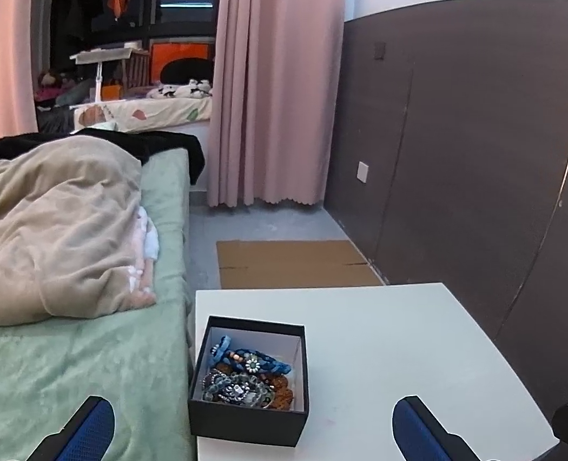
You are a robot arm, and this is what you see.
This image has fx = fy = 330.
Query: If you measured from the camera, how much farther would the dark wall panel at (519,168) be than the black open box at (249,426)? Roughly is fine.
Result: About 47 cm further away.
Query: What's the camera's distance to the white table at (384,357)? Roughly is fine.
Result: I'd say 39 cm.
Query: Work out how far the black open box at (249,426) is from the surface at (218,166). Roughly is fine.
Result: It's about 160 cm.
